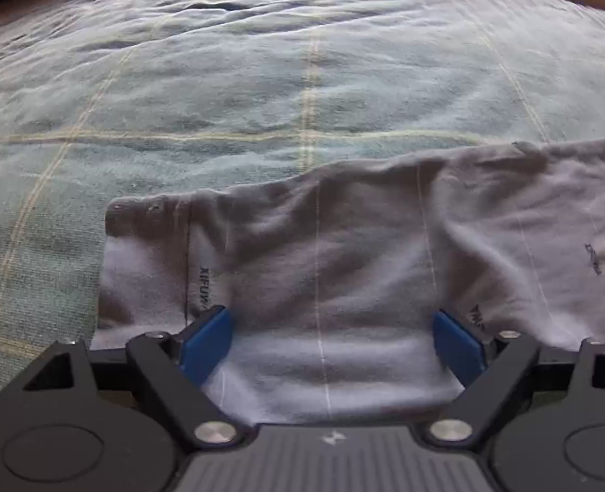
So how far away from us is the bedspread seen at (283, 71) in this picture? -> ~0.265 m
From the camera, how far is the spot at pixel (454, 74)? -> ~0.267 m
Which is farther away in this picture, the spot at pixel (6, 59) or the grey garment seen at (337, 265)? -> the spot at pixel (6, 59)
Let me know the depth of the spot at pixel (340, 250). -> ~0.169 m
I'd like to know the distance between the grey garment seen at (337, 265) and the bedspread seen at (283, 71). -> ~0.166 m
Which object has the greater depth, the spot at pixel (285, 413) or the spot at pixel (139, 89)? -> the spot at pixel (139, 89)
